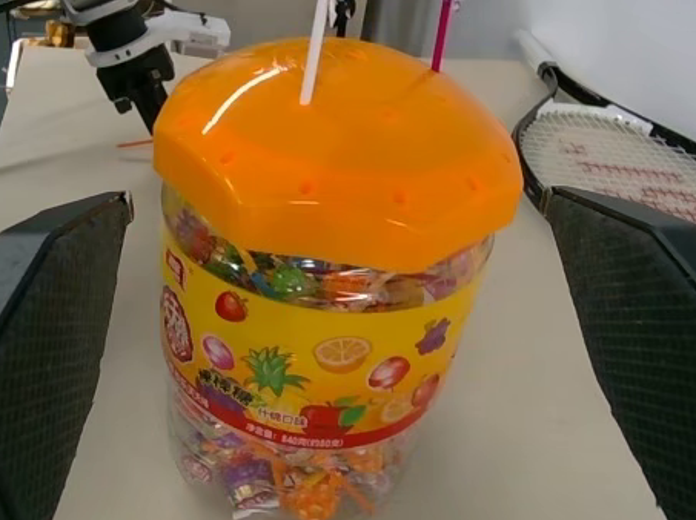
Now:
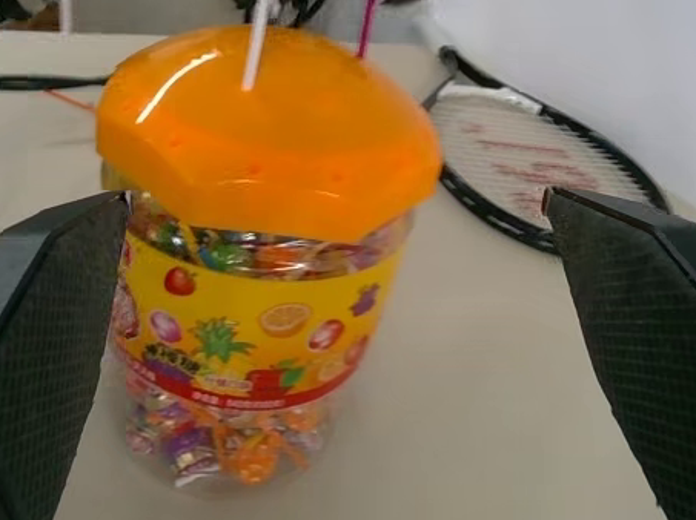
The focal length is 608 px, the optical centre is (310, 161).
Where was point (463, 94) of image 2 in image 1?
[564, 112]
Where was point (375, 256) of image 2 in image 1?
[450, 287]
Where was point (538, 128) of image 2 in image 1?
[649, 149]
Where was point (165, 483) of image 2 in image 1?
[222, 514]
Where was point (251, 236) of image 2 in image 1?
[310, 264]
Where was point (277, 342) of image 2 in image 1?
[334, 378]
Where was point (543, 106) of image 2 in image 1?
[654, 126]
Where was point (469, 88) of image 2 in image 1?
[571, 106]
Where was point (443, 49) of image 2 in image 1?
[543, 65]
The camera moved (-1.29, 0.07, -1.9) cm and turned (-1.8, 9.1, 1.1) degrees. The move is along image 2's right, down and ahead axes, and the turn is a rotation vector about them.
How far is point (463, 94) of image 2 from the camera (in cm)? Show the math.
Same point in image 1: (564, 112)
Lens distortion: small
Corrected for the turn = (564, 112) rotated by (1.8, -9.1, -1.1) degrees = (456, 92)
Disparity in x = 456 - 463 = -7 px, too small to triangulate
Depth ≈ 85.4 cm
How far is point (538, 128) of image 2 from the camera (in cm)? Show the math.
Same point in image 1: (649, 149)
Lens distortion: small
Corrected for the turn = (649, 149) rotated by (1.8, -9.1, -1.1) degrees = (532, 126)
Disparity in x = 532 - 538 = -6 px, too small to triangulate
Depth ≈ 80.2 cm
